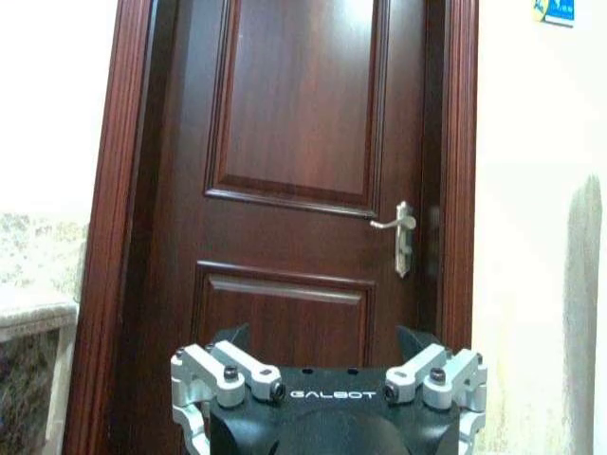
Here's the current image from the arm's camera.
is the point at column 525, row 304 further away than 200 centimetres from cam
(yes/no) No.
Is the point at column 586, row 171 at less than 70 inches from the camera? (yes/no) Yes.
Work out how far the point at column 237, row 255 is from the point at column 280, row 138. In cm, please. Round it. I get 25 centimetres.
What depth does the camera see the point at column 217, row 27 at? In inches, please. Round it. Looks like 32 inches.
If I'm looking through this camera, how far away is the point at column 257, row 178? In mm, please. Its depth is about 786 millimetres.
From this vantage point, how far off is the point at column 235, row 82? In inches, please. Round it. It's roughly 31 inches from the lens.
